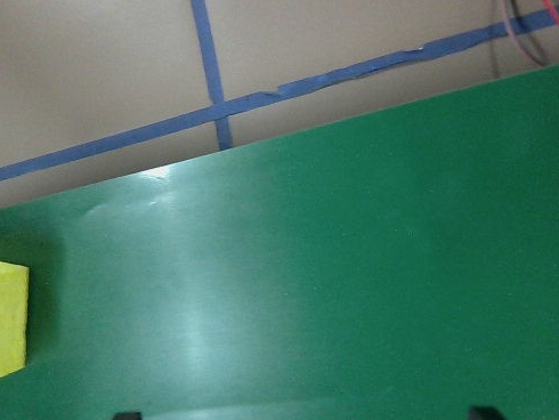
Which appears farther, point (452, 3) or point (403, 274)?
point (452, 3)

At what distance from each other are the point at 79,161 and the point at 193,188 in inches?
5.70

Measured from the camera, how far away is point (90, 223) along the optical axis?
0.295 metres

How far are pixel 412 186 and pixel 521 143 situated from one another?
4.9 cm

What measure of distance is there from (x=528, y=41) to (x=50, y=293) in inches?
11.99

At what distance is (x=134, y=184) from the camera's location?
0.938 feet

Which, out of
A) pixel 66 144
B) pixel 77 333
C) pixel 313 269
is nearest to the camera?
pixel 313 269

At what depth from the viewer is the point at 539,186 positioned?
230mm

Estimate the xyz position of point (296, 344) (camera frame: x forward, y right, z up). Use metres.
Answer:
(0.260, 0.008, -0.067)

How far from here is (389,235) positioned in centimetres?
24.8

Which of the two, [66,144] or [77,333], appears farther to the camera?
[66,144]

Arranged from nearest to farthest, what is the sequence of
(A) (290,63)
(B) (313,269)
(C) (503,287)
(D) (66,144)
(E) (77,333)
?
(C) (503,287) < (B) (313,269) < (E) (77,333) < (A) (290,63) < (D) (66,144)

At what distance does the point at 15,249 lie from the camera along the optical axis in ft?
1.019

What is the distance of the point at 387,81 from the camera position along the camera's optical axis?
31.6cm

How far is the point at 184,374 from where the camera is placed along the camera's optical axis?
0.277 metres

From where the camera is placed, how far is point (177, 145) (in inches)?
14.00

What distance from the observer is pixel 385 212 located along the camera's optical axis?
0.248m

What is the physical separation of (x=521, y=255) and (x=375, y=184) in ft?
0.231

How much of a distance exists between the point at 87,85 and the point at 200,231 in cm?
17.1

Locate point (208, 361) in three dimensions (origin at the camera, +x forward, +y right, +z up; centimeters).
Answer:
(27.4, -3.7, -7.9)

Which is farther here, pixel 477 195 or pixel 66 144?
pixel 66 144

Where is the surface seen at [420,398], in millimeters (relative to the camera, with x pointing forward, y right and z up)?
(241, 65, -87)

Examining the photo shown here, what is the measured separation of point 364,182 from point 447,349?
0.280 ft
